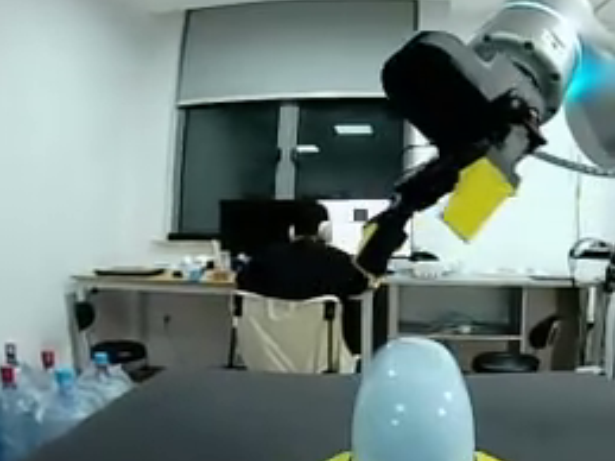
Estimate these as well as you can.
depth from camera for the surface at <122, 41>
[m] 2.92 m
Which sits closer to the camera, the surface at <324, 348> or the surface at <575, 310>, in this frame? the surface at <324, 348>
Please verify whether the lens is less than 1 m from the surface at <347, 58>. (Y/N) N
